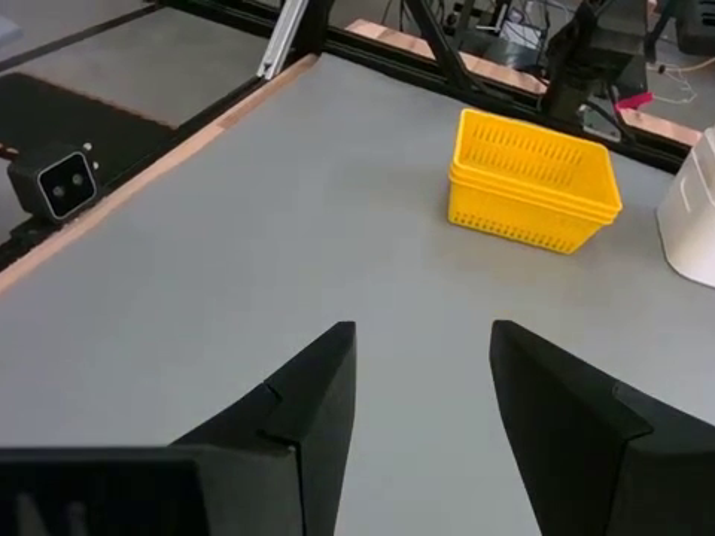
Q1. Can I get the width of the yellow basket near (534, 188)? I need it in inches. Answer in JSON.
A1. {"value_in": 5.8}

